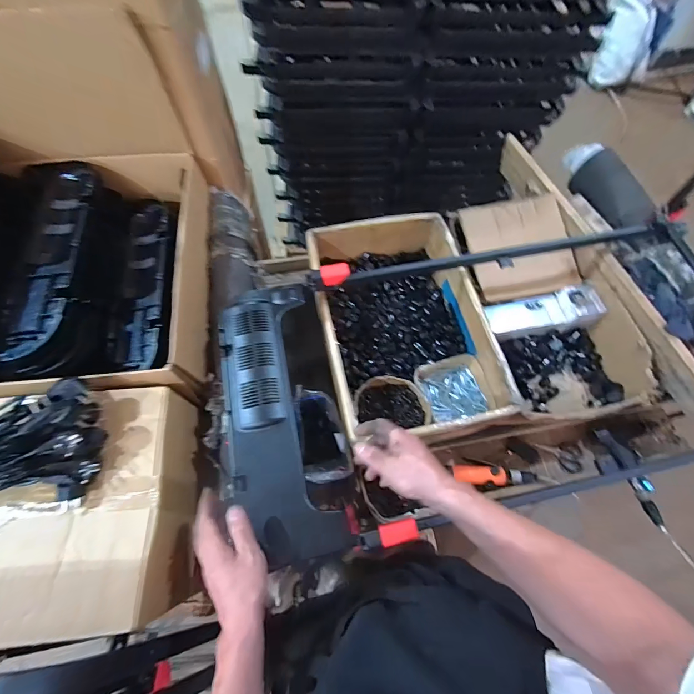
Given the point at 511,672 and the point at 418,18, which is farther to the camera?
the point at 418,18

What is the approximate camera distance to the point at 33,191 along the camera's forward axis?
0.74 meters

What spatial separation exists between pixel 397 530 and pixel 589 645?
23.0 centimetres

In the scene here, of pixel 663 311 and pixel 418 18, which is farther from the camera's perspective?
pixel 418 18

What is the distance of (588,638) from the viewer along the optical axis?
1.110ft

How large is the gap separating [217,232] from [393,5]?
0.81 metres

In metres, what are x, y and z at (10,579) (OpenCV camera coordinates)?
(-0.464, 0.320, 0.471)

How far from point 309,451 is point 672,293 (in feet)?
2.93

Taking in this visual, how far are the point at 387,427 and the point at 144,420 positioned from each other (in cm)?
39.5

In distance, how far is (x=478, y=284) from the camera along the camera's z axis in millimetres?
846

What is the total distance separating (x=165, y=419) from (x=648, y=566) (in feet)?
5.40

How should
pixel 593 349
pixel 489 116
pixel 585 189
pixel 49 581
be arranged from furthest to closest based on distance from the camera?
pixel 489 116
pixel 585 189
pixel 593 349
pixel 49 581

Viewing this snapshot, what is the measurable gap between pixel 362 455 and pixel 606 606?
298mm

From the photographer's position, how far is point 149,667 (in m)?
0.47

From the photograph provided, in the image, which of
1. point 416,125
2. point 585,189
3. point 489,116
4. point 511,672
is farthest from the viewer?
point 489,116

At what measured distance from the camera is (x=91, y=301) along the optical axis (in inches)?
26.54

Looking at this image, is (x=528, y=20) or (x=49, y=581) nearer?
(x=49, y=581)

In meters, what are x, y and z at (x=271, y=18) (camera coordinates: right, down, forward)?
(-0.212, -0.927, 0.962)

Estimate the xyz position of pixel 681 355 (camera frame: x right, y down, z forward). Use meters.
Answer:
(0.695, 0.018, 0.709)

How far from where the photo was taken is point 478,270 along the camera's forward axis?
86.7cm

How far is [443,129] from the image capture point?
190.8cm

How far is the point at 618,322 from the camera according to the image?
806 mm

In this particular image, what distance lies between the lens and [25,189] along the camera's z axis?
73.5cm
